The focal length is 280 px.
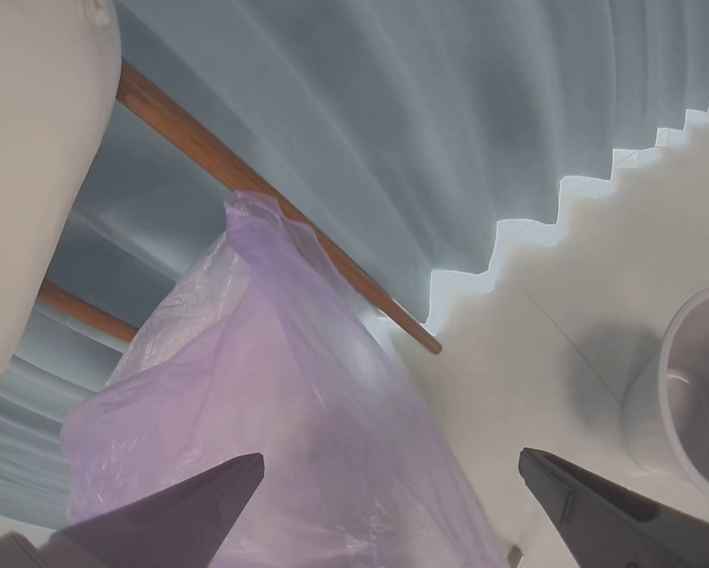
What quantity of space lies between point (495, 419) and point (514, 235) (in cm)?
42.4

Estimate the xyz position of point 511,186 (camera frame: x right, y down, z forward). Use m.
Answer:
(0.311, -0.204, 0.492)

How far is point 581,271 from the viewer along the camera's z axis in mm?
451

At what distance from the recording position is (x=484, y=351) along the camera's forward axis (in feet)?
1.620

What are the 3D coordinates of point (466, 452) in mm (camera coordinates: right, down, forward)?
(200, 303, 413)

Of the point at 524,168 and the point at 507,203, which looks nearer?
the point at 524,168

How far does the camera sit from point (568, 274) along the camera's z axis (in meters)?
0.465

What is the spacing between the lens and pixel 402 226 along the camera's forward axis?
51.7 cm

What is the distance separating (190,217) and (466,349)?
0.529 meters

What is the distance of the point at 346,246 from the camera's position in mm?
376

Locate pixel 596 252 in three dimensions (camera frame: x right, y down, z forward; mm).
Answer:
(500, -81, 446)

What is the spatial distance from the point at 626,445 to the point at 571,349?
195 mm

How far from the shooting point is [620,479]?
0.238 m

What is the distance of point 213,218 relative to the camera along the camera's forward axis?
357 millimetres

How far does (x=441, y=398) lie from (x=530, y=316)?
244 millimetres

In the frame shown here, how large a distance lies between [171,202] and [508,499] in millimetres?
669

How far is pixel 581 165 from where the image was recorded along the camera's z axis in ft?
1.588

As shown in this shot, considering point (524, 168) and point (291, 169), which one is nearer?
point (291, 169)

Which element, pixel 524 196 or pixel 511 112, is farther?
pixel 524 196

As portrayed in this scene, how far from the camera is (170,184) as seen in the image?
0.307 m

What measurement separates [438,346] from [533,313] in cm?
20.7

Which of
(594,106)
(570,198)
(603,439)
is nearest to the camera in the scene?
(603,439)

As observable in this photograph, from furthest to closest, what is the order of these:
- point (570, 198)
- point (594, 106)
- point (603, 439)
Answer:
point (570, 198) → point (594, 106) → point (603, 439)
